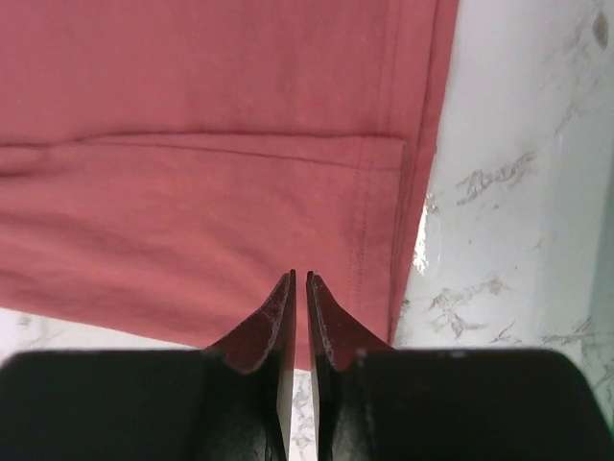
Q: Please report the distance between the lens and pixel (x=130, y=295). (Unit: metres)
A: 0.218 m
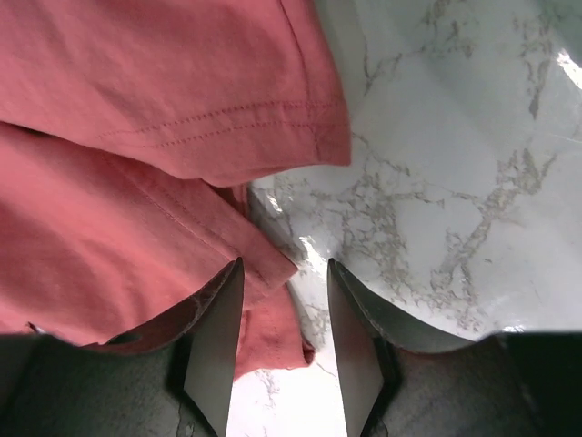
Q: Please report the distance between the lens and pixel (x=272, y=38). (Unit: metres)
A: 0.101 m
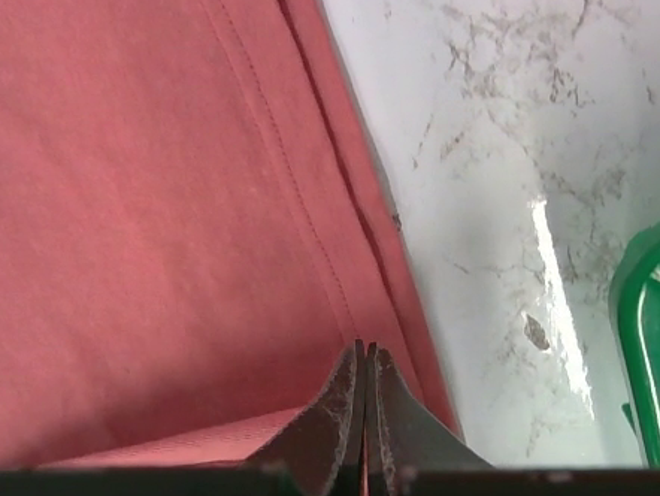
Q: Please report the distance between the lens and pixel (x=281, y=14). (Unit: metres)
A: 0.169 m
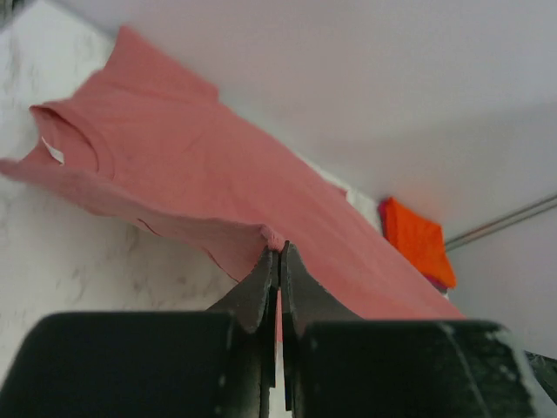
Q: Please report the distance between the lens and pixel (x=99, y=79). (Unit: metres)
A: 0.544 m
